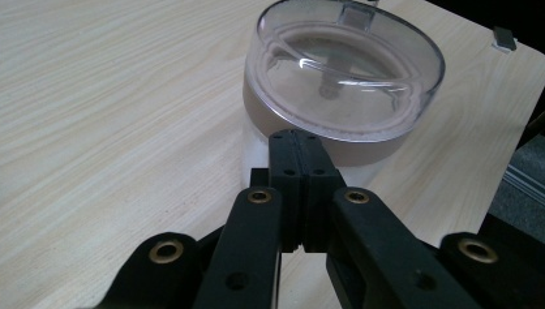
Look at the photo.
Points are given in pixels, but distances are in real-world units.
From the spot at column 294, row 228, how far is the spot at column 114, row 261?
Approx. 12.3 cm.

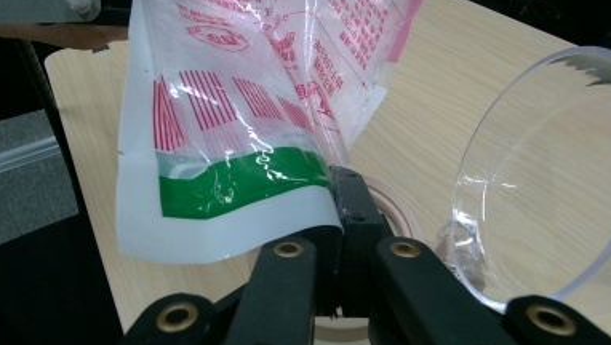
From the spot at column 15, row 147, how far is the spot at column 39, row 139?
Approx. 7.6 cm.

